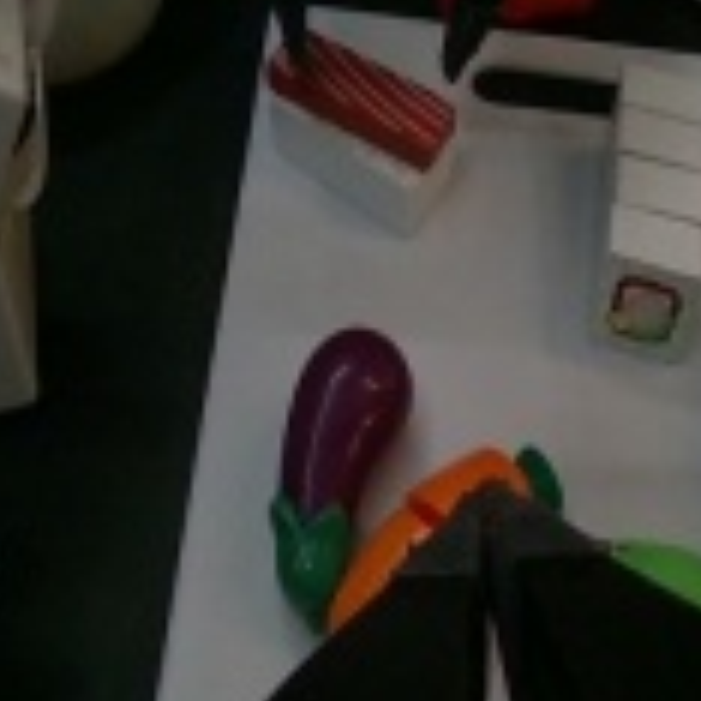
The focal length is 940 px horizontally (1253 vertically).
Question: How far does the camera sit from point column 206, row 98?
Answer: 0.444 meters.

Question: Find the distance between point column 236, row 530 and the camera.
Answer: 0.333 meters.

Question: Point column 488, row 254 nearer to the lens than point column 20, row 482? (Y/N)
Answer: N.

